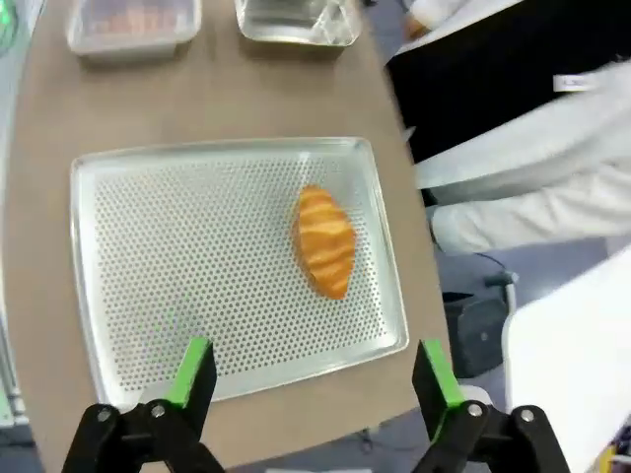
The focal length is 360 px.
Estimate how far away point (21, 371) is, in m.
0.298
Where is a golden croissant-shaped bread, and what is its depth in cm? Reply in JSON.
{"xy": [324, 241], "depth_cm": 41.8}
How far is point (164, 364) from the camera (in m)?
0.368
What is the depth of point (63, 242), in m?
0.349
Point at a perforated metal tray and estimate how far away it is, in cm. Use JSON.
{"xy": [149, 247], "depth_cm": 38.7}
